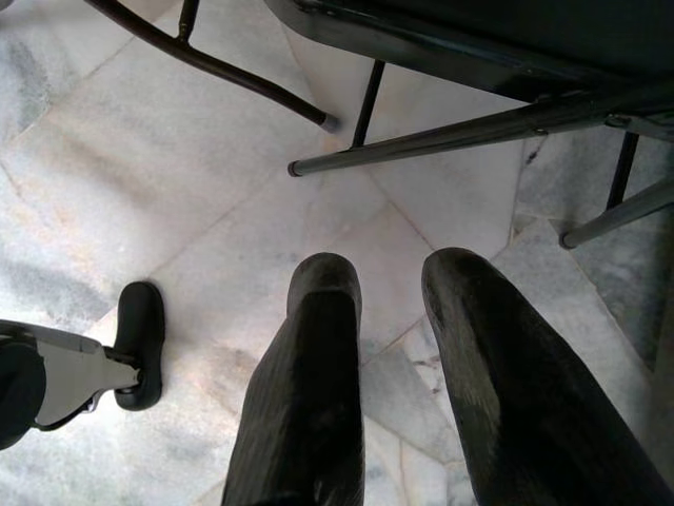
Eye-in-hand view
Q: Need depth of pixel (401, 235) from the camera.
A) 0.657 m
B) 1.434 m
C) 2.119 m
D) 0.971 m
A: A)
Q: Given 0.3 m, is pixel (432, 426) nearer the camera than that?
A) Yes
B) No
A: B)
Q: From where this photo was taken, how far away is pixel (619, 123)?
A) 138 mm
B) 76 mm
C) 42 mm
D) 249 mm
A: D)
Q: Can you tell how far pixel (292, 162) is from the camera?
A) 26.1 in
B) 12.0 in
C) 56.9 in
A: A)
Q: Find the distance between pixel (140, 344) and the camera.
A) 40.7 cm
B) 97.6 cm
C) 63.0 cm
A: C)
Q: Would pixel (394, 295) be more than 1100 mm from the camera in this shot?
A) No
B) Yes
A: A)
